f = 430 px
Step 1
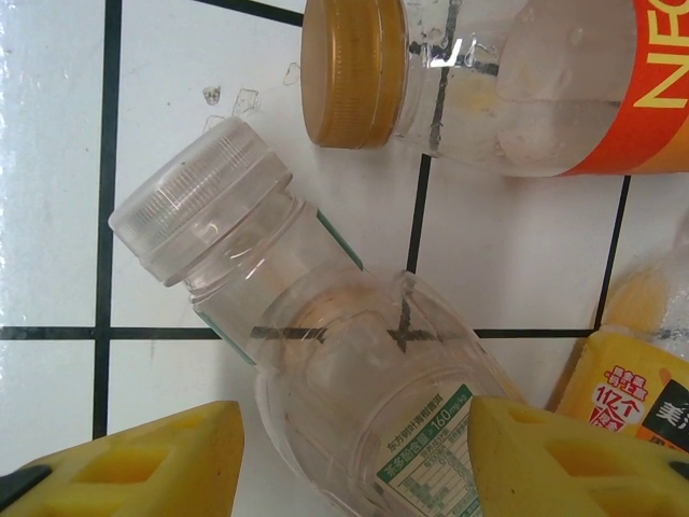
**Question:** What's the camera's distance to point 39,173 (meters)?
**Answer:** approx. 0.113 meters

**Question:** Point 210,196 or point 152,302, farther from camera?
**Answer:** point 152,302

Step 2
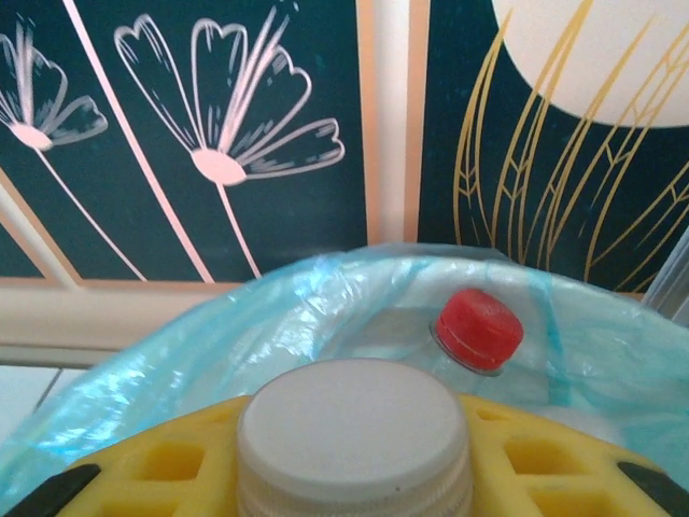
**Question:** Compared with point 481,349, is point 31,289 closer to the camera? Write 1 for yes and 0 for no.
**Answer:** 0

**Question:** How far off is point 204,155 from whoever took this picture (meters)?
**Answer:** approx. 0.329 meters

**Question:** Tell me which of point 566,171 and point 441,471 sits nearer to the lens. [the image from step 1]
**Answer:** point 441,471

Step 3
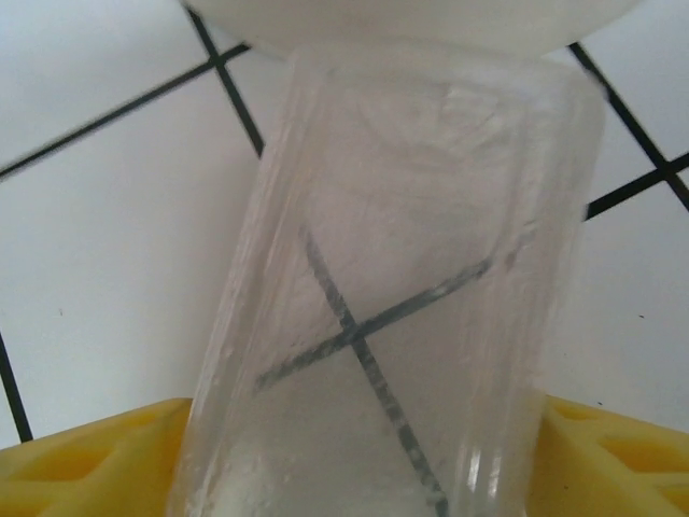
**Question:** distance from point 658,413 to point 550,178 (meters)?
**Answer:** approx. 0.068 meters

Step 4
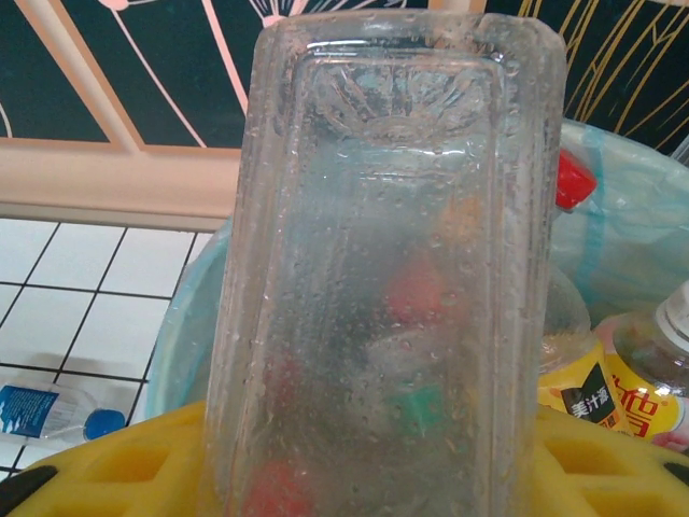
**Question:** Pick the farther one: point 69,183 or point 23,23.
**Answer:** point 69,183

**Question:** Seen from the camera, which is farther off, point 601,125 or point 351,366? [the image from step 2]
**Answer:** point 601,125

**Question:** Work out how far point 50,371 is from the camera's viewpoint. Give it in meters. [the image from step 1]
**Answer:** approx. 0.122 meters

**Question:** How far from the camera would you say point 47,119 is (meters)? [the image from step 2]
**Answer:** approx. 0.319 meters

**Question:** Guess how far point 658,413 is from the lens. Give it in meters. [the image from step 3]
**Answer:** approx. 0.109 meters

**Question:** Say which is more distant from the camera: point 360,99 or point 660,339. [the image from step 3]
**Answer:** point 360,99

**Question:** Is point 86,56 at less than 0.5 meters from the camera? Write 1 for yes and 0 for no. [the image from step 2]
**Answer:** 1

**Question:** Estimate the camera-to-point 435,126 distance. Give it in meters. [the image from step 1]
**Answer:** approx. 0.111 meters

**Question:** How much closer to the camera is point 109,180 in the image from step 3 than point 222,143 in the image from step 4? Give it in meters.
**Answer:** 0.340 meters

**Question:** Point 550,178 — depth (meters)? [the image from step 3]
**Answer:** approx. 0.122 meters

